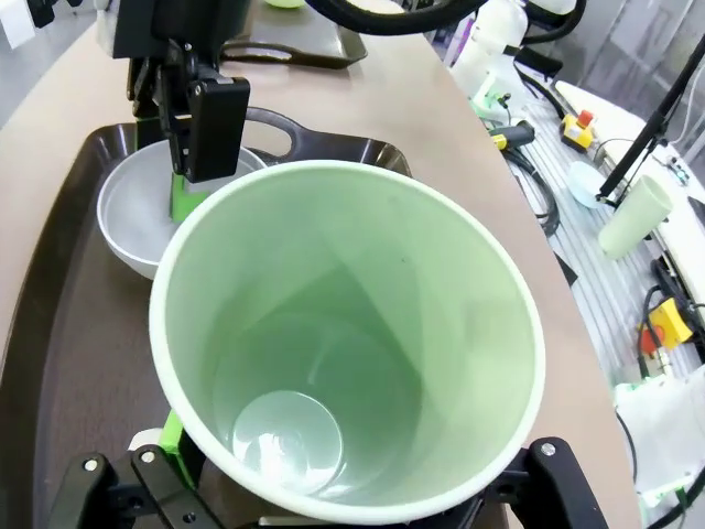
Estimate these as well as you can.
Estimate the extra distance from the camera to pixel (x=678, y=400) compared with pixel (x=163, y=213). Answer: 2.0 inches
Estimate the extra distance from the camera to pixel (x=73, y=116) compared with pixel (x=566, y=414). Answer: 2.7 inches
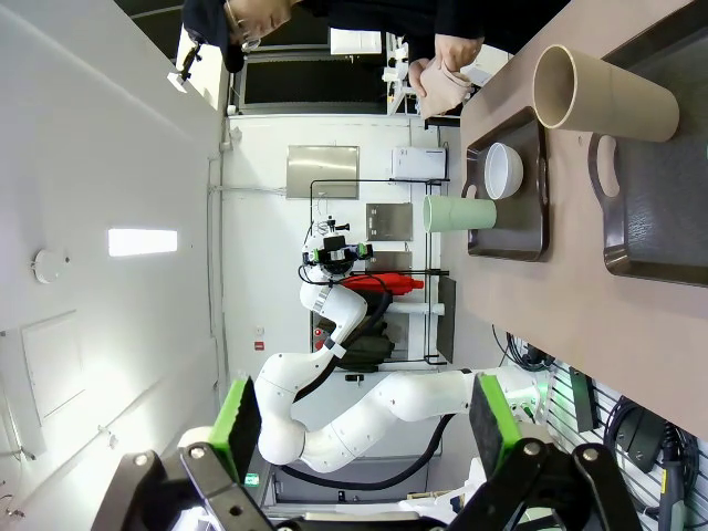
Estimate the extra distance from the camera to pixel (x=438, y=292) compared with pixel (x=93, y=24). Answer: 111.7 inches
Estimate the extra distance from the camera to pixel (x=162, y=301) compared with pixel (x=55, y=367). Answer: 49.6 inches
